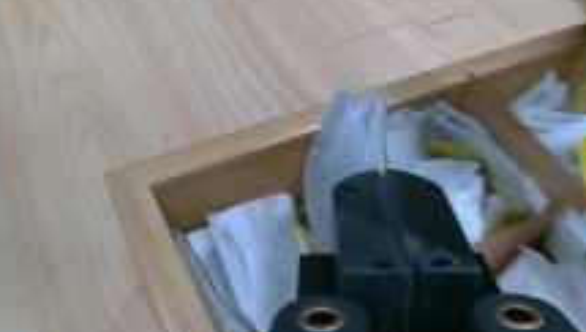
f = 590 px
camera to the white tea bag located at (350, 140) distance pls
About 0.114m
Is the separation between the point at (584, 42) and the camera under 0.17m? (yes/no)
No
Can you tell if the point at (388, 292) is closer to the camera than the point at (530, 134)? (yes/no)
Yes
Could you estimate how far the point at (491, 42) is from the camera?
About 0.382m
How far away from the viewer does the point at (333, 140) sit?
About 0.116m
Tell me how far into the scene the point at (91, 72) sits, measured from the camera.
About 0.349m
